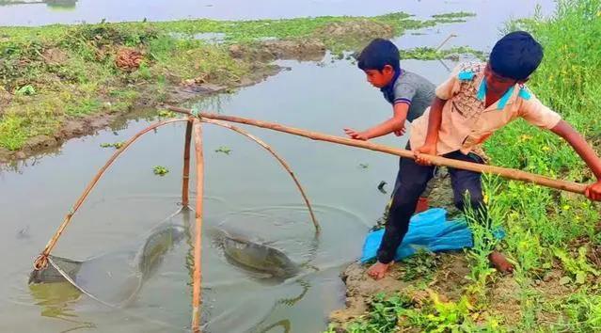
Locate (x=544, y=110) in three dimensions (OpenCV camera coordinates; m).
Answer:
(1.18, -0.27, 2.72)

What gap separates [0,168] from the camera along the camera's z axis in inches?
241

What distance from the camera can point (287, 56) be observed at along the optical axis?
40.4 feet

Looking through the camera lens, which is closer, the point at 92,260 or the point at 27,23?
the point at 92,260

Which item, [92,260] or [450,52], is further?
[450,52]

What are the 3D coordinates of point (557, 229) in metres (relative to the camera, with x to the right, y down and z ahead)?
(1.43, 0.35, 3.13)

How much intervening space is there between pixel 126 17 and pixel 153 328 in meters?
17.8

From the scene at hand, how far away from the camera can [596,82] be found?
186 inches

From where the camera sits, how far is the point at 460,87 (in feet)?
9.55

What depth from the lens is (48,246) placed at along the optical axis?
3.56 metres

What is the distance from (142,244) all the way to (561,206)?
300 centimetres

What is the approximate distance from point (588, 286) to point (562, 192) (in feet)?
3.10

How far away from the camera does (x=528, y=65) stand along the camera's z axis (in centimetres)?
245

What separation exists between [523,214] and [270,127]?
5.55 feet

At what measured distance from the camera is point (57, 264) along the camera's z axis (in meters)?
3.79

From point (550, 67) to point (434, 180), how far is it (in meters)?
1.59

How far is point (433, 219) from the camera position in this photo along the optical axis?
364cm

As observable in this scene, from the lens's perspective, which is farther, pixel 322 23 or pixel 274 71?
pixel 322 23

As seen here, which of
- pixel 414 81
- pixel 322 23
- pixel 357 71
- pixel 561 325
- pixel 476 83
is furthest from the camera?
pixel 322 23

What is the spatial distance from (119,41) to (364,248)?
795 cm

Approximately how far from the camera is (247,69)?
1067 centimetres

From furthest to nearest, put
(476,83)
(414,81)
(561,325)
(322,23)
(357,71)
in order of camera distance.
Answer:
1. (322,23)
2. (357,71)
3. (414,81)
4. (476,83)
5. (561,325)

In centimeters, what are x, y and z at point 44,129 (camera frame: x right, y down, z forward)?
(-315, -46, 692)
